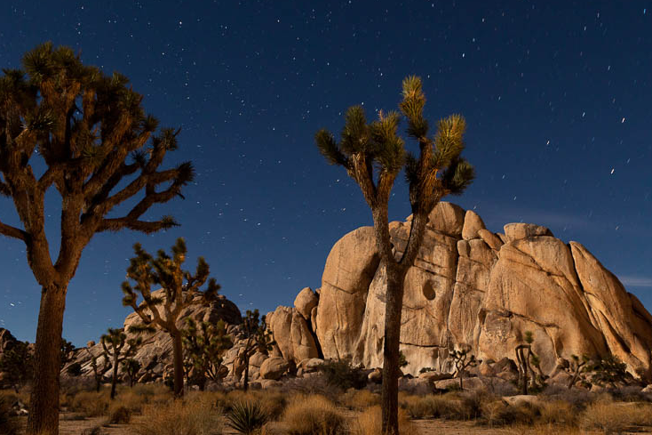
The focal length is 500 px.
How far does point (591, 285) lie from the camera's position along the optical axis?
44248mm

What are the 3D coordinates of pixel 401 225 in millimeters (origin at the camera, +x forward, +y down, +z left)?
(54159, 890, -7818)

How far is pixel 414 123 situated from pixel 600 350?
38491mm

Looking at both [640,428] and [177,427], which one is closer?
[177,427]

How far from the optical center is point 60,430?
1286 cm

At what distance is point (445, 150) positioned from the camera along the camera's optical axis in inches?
450

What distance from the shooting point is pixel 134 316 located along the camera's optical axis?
69.7 m

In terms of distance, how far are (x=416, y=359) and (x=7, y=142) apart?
45315 millimetres

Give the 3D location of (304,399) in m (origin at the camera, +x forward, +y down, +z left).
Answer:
(16.74, 6.17, 0.77)

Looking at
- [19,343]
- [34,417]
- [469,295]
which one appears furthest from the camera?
[19,343]

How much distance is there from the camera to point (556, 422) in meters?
15.5

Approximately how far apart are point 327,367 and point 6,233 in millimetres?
30047

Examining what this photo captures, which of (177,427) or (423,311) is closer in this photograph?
(177,427)

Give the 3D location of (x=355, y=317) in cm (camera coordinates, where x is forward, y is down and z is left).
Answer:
(5348, 1064, -304)

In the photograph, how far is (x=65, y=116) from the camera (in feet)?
31.9

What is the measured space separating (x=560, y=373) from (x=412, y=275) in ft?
52.1

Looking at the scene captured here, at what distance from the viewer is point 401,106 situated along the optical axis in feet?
41.0

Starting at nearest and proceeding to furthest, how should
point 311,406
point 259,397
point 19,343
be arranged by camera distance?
1. point 311,406
2. point 259,397
3. point 19,343

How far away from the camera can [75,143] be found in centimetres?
971

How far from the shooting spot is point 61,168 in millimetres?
9220

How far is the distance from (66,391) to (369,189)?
23031mm

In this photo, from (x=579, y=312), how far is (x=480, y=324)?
8062 mm

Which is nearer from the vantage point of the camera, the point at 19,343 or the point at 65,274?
the point at 65,274
